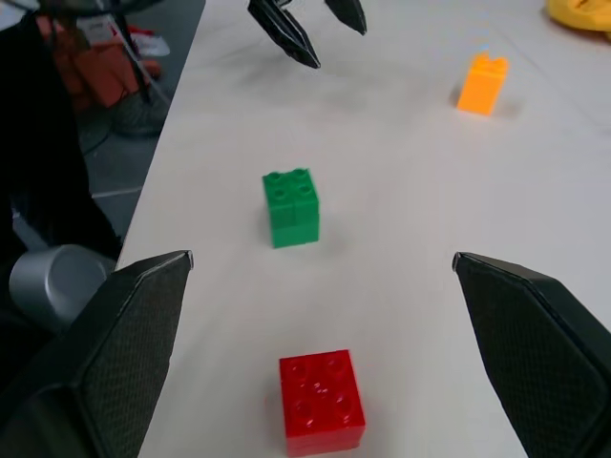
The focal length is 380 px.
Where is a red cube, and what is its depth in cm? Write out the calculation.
Location: (322, 401)
Opposite edges: (283, 408), (360, 397)
Size in pixels = √((360 - 283)² + (408 - 397)²) = 78 px
True size ≈ 3.1 cm
Distance = focal length · true size / size in pixels = 380 · 3.1 / 78 = 15.1 cm
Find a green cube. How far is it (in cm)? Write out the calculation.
Location: (292, 207)
Opposite edges: (287, 171), (299, 244)
Size in pixels = √((299 - 287)² + (244 - 171)²) = 74 px
True size ≈ 4.7 cm
Distance = focal length · true size / size in pixels = 380 · 4.7 / 74 = 24.1 cm
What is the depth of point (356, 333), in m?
0.20
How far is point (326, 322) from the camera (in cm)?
20.6
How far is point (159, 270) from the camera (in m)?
0.08
